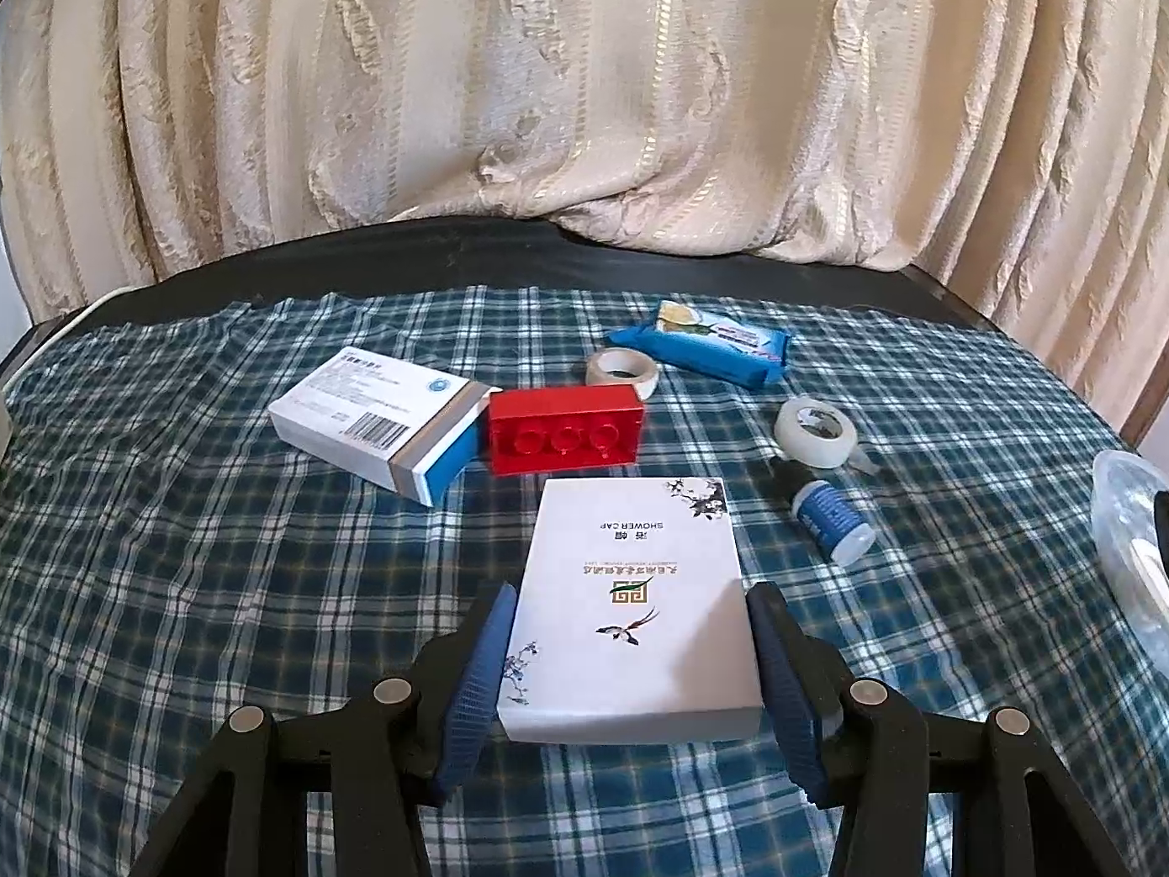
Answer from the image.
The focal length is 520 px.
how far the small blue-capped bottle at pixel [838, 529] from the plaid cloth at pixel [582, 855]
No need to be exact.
Roughly 15 centimetres.
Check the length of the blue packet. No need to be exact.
Maybe 9 centimetres.
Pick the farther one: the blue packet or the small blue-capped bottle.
The blue packet, by depth.
